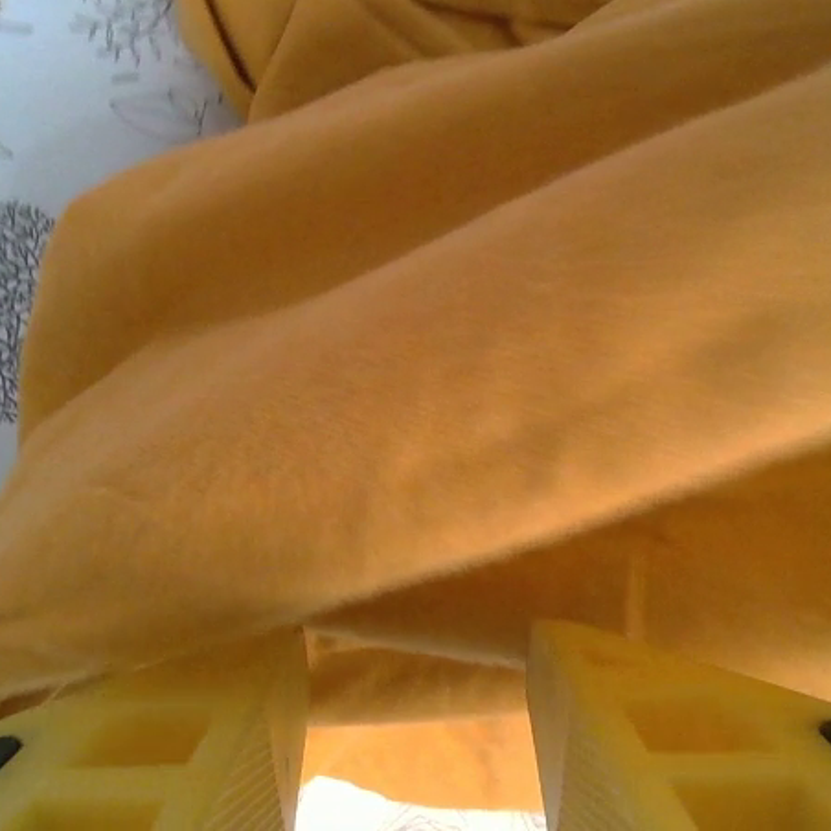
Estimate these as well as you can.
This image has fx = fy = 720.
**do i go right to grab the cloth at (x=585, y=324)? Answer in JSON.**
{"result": true}

